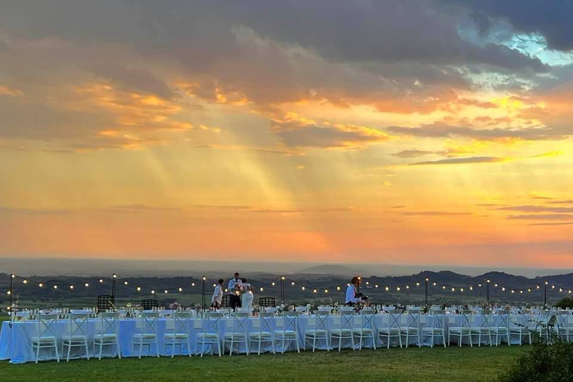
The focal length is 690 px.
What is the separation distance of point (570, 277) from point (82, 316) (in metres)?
42.2

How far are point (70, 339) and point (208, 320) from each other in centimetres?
306

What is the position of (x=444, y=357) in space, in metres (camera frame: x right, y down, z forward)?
(3.59, 3.80, 15.78)

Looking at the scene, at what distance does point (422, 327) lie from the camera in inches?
716

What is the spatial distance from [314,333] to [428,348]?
9.99ft

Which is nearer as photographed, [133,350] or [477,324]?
[133,350]

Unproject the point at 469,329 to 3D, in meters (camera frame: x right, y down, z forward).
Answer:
(4.85, 3.67, 18.39)

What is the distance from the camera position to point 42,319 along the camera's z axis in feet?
46.9

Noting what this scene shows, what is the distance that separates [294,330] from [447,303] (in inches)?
377

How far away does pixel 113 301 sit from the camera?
2020 cm

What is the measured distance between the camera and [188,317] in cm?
1577

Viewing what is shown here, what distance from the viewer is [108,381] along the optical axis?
467 inches

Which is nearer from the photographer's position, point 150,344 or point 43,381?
point 43,381

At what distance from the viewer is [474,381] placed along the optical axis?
12.3 meters

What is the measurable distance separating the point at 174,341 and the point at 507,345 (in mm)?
9029

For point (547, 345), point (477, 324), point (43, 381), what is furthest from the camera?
point (477, 324)

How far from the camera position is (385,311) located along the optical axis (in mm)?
18719

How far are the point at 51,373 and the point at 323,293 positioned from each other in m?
39.2

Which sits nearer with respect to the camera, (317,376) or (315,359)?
(317,376)

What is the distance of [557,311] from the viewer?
19312 mm

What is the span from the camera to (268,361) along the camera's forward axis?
14.7m

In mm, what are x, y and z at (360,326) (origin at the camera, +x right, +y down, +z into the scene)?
(1850, 3392, 17391)

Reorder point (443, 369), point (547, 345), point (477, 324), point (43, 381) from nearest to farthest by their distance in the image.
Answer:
1. point (547, 345)
2. point (43, 381)
3. point (443, 369)
4. point (477, 324)
